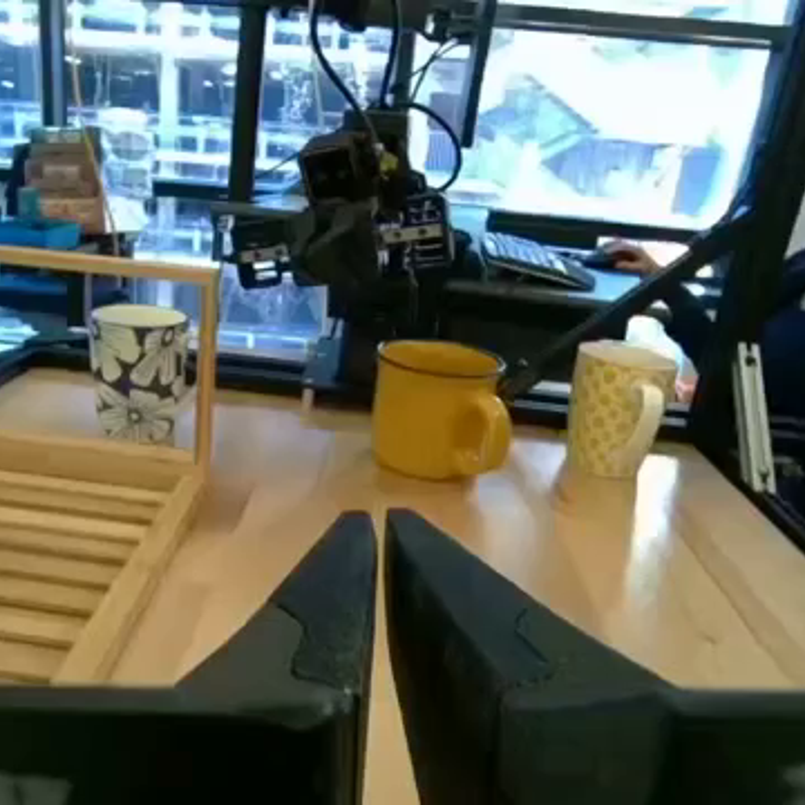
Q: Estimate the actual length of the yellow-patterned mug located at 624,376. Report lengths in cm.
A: Best guess, 12.1 cm.
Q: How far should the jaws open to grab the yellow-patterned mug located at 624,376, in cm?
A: 7.7 cm wide.
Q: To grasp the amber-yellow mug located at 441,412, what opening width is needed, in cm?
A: Somewhere near 11.0 cm.
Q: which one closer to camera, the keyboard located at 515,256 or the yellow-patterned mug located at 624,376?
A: The nearer one is the yellow-patterned mug.
